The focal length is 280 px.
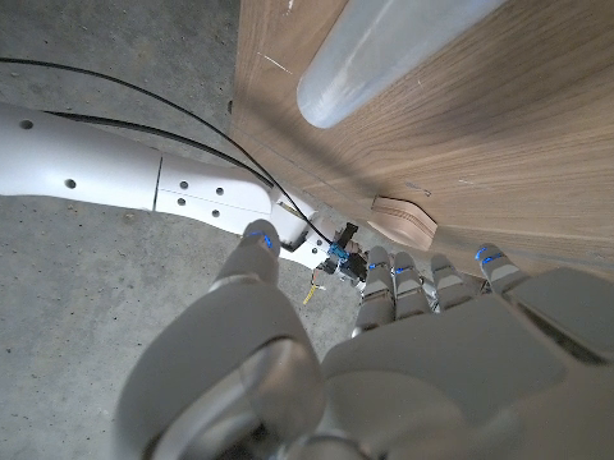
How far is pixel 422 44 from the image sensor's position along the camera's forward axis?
0.140 metres

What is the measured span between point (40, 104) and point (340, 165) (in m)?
0.718

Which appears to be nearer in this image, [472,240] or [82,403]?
[472,240]

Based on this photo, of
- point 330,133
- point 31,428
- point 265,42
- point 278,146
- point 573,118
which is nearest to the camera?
point 573,118

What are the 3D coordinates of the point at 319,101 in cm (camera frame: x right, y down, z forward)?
(1.1, -8.8, 21.6)

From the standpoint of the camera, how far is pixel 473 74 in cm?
17.4

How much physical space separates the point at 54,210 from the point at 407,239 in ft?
2.565

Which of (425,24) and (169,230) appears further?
(169,230)

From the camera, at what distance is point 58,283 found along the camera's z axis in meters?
0.737

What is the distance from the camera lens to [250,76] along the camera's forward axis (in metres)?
0.350

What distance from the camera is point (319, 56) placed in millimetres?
202

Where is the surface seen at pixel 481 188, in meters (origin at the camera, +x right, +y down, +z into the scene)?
(0.197, -0.043, 0.296)

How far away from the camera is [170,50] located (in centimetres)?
78.5

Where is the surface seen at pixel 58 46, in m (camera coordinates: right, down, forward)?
(-0.542, -0.372, 0.733)

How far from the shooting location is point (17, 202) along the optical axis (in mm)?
716

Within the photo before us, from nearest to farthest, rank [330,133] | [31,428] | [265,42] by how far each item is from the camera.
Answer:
[265,42] → [330,133] → [31,428]

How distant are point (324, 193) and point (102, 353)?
25.88 inches

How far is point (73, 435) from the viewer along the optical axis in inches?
29.81

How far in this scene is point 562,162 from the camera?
0.197 metres

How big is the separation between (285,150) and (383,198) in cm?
20.7

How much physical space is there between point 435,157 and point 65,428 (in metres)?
0.994

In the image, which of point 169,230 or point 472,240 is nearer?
point 472,240

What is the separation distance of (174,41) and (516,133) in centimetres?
84.3
